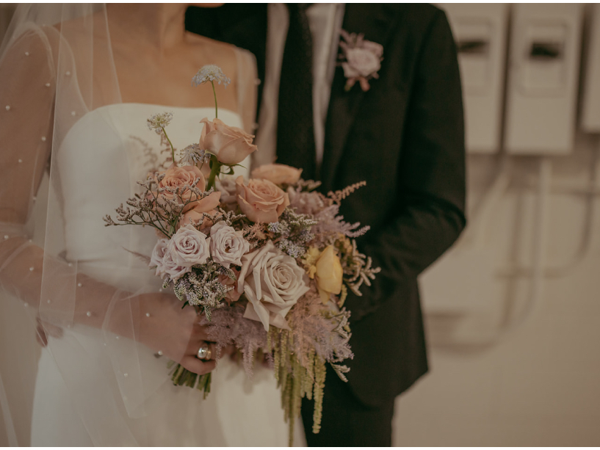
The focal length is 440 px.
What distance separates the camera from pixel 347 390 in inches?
40.9

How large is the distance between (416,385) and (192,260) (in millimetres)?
1250

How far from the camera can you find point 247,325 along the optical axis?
729 millimetres

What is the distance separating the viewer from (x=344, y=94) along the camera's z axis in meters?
1.03

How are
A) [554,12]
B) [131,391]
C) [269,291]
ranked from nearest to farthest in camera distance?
[269,291] → [131,391] → [554,12]

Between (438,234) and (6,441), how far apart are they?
3.21 ft

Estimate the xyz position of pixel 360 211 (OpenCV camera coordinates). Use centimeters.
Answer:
(14, -3, 102)

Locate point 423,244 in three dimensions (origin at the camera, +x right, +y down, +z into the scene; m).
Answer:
(0.27, 0.04, 0.98)

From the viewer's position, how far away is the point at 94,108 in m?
0.83

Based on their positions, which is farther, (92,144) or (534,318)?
(534,318)

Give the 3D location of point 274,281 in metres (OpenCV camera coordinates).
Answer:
(-0.04, 0.09, 0.67)

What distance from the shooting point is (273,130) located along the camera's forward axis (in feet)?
3.54

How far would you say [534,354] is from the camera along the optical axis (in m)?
1.56

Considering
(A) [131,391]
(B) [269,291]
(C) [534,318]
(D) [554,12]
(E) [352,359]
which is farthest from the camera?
(C) [534,318]

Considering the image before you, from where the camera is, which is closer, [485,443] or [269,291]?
[269,291]

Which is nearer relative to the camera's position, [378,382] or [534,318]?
[378,382]

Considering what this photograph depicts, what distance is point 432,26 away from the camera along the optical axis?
101cm

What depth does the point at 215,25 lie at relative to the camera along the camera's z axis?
115 centimetres

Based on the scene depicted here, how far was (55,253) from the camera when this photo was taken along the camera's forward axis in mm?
782

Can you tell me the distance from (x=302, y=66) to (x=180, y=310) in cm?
62

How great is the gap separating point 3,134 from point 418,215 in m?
0.82

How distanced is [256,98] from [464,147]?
0.52m

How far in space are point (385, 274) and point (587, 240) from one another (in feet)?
3.14
